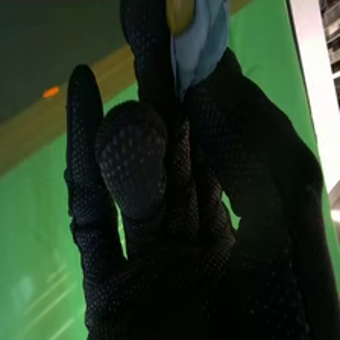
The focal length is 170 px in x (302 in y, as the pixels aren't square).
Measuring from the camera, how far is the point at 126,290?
84 mm

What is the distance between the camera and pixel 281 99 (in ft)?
2.75
